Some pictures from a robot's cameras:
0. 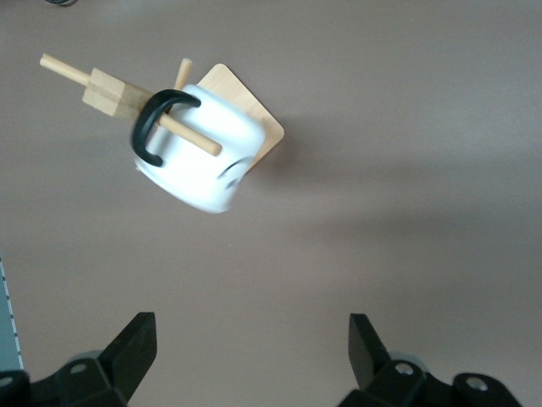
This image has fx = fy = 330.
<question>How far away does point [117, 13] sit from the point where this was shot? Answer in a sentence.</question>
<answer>From the look of it, point [117, 13] is 54.7cm from the camera.</answer>
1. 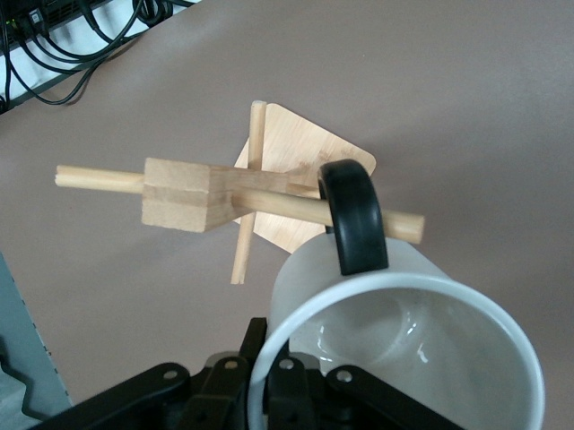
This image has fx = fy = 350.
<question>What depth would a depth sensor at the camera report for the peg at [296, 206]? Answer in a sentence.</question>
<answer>From where the picture was taken, the peg at [296, 206] is about 14.2cm away.</answer>
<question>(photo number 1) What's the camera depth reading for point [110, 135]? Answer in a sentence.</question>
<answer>Point [110, 135] appears at a camera distance of 48.7cm.</answer>
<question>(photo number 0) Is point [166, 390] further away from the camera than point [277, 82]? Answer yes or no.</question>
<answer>yes</answer>
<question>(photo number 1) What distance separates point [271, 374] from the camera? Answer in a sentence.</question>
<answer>Point [271, 374] lies at roughly 11.3cm from the camera.</answer>
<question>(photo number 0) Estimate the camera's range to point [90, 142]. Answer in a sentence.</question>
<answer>The camera depth at point [90, 142] is 58.1cm.</answer>
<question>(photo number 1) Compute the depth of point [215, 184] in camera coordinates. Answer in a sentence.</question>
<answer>Point [215, 184] appears at a camera distance of 13.1cm.</answer>
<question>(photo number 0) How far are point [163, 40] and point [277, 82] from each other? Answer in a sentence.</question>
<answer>The straight-line distance between point [163, 40] and point [277, 82] is 20.4cm.</answer>
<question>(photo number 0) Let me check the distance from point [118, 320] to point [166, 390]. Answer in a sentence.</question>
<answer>distance from point [118, 320] to point [166, 390] is roughly 16.6cm</answer>
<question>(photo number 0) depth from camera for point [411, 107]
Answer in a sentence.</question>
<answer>Point [411, 107] lies at roughly 52.6cm from the camera.</answer>
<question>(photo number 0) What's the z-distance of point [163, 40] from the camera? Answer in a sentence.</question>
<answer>Point [163, 40] appears at a camera distance of 54.6cm.</answer>
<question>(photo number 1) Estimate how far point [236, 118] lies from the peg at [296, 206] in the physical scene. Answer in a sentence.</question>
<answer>From the peg at [296, 206] to point [236, 118] it is 35.1cm.</answer>
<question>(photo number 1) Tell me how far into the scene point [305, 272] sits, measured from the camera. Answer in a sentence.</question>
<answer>Point [305, 272] appears at a camera distance of 13.9cm.</answer>
